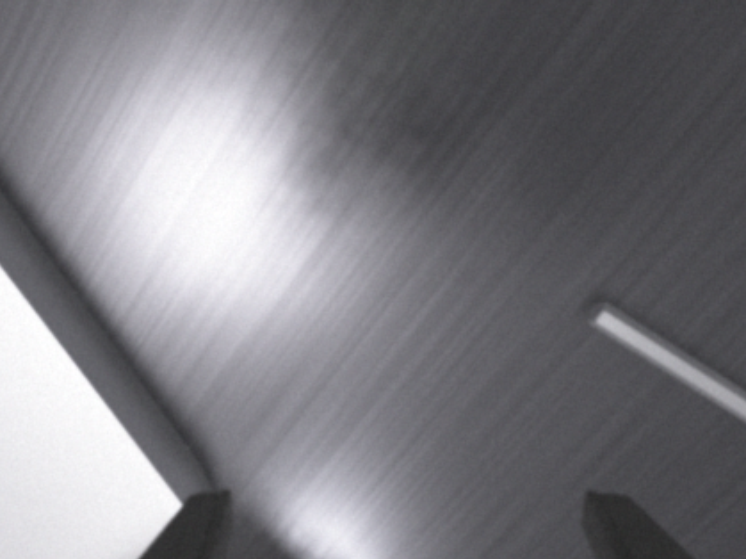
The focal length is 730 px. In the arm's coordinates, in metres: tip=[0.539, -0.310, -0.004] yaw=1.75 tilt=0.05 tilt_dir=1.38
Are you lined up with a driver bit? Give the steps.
Driver bit: pixel (679, 364)
Spot straight below the gripper: (374, 307)
Error right in the picture ≈ 0.075 m
Error up in the picture ≈ -0.015 m
Picture right, in the arm's axes = (cos(yaw), sin(yaw)) = (cos(1.75), sin(1.75)) = (-0.178, 0.984)
Picture up, in the arm's axes = (-sin(yaw), cos(yaw)) = (-0.984, -0.178)
Move = error right × picture right + error up × picture up = 0.075 × (-0.178, 0.984) + (-0.015) × (-0.984, -0.178) = (0.001, 0.076) m
New position = tip + move = (0.539, -0.310) + (0.001, 0.076) = (0.540, -0.234) m
Distance to move = √(0.001² + 0.076²) = 0.076 m
Lined up (within 0.02 m)? 0.076 ≥ 0.02, so no
